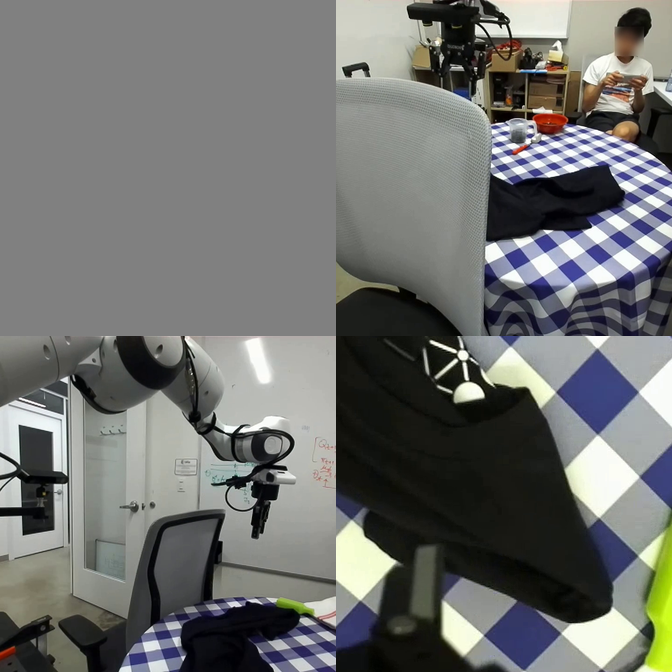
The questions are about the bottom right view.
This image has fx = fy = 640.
**Question:** The point at (x=649, y=627) or the point at (x=491, y=433), which one's closer?
(A) the point at (x=491, y=433)
(B) the point at (x=649, y=627)
**Answer:** A

**Question:** how far away is the point at (x=378, y=516) from the camera in this shot
(A) 98 cm
(B) 45 cm
**Answer:** B

**Question:** Distance of the table near (x=594, y=386) from the lens?
(A) 47 cm
(B) 249 cm
(C) 142 cm
(D) 81 cm
**Answer:** A

**Question:** Order the point at (x=430, y=633) and the point at (x=365, y=505) by distance to the camera: which is closest?
(A) the point at (x=365, y=505)
(B) the point at (x=430, y=633)
**Answer:** B

**Question:** Find the distance between the point at (x=504, y=659) and the camera.
(A) 72 cm
(B) 50 cm
**Answer:** B

